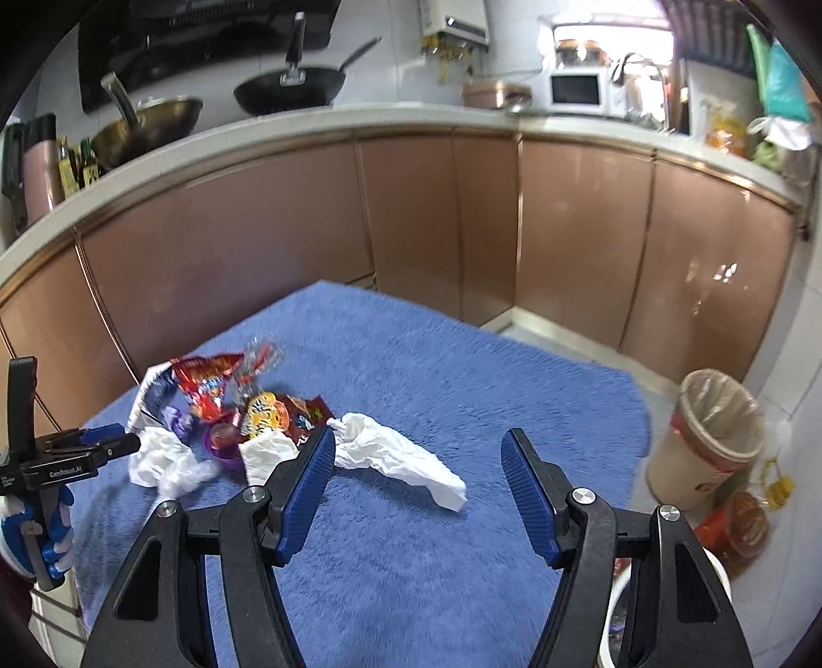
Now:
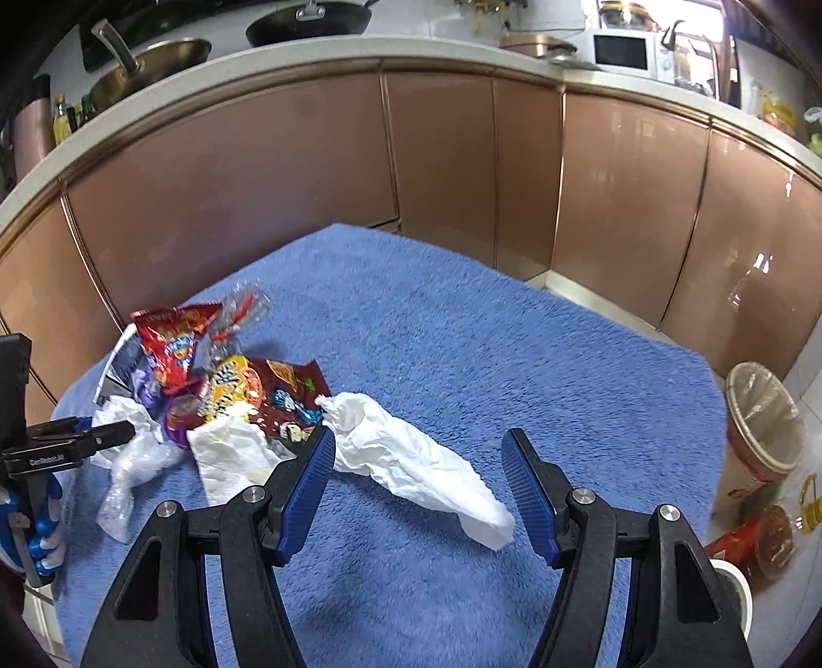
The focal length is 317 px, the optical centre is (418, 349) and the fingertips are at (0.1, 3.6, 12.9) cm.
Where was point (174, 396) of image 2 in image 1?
[211, 424]
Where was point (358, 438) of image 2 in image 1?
[361, 440]
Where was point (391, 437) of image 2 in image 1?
[382, 436]
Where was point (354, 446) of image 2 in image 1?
[358, 446]
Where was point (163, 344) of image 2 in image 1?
[197, 385]
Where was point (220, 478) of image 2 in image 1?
[261, 478]
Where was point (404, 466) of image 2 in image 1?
[392, 454]
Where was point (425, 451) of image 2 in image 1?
[405, 446]
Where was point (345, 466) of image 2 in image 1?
[351, 462]
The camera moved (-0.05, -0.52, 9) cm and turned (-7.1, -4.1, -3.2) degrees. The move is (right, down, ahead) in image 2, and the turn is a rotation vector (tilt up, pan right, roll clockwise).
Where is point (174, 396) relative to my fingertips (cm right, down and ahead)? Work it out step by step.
Same point in image 1: (211, 424)
Lens distortion: too large to triangulate
Estimated depth ≈ 18.3 cm
Right of the camera ≈ -18.2 cm
Down from the camera ≈ 3.5 cm
Offset = (right, down, depth) - fingertips = (-18.2, 3.5, 18.3) - (0.1, 3.6, 12.9) = (-18.3, -0.1, 5.4) cm
Would closing now pinch that exact spot? no
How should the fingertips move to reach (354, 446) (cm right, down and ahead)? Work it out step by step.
Same point in image 1: (358, 446)
Lens distortion: small
Without the rotation = (358, 446) rotated by (7.1, 4.1, 3.2) degrees = (379, 401)
Disparity in y = 401 - 446 = -45 px
Pixels from centre = 401 - 349 = 52 px
Depth = (focal length * move down - pixels from centre * move ahead) / disparity = (317 * (-0.52) - 52 * 9) / (-45) = (-164.84 - 468) / (-45) = -632.84 / (-45) = 14.1 cm
Right of the camera ≈ -3.0 cm
Down from the camera ≈ 4.5 cm
Offset = (right, down, depth) - fingertips = (-3.0, 4.5, 14.1) - (0.1, 3.6, 12.9) = (-3.1, 0.9, 1.2) cm
Would closing now pinch that exact spot? maybe
